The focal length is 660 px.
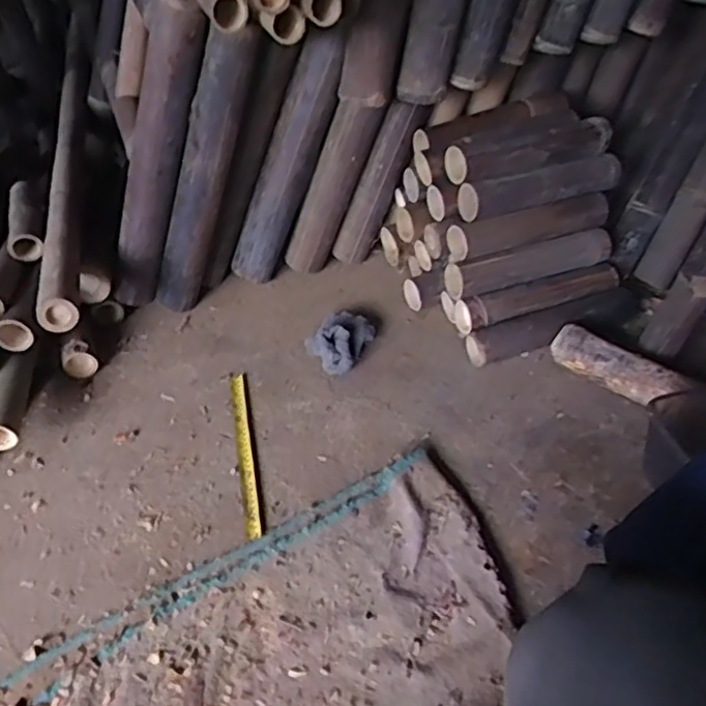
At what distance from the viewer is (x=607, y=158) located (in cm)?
104.0

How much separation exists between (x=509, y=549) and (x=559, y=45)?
74.6 cm

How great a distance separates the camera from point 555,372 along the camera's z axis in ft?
3.271

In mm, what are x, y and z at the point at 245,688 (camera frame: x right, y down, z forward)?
(-114, 356, 708)

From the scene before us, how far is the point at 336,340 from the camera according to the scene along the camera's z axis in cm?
101.9

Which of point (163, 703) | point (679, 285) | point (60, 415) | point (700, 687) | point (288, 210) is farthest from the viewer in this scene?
point (288, 210)

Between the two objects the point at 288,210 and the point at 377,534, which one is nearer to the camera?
the point at 377,534

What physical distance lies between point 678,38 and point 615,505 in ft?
2.490

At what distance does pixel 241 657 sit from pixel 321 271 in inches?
26.53

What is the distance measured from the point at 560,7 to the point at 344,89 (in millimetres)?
342

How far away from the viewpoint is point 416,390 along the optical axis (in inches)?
39.14

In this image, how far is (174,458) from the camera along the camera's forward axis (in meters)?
0.940

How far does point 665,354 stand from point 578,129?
0.364 metres

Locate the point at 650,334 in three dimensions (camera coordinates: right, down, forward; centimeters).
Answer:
(42.3, -2.6, 94.9)

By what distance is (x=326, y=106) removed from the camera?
1016mm

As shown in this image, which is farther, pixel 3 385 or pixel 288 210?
pixel 288 210

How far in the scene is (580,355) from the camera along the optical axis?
950 millimetres

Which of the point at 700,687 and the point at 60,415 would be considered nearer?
the point at 700,687

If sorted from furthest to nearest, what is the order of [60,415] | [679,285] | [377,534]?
1. [60,415]
2. [679,285]
3. [377,534]

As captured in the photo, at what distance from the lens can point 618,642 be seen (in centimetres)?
28.0

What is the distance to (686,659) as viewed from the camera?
0.885 feet

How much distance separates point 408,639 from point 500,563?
5.57 inches

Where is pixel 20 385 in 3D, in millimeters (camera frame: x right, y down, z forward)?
(-487, 48, 964)
